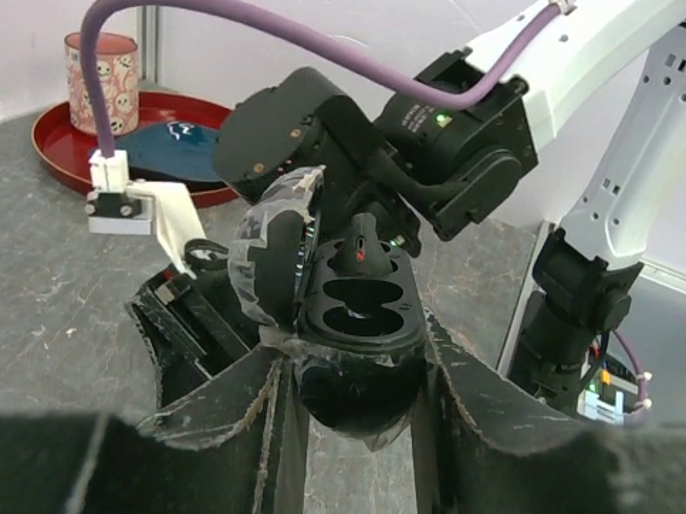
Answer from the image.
| the surface at [289, 284]-the surface at [450, 314] closer to camera | the surface at [289, 284] |
| the surface at [354, 192] or the surface at [41, 308] in front | the surface at [354, 192] |
| distant one of the surface at [323, 301], the surface at [56, 110] | the surface at [56, 110] |
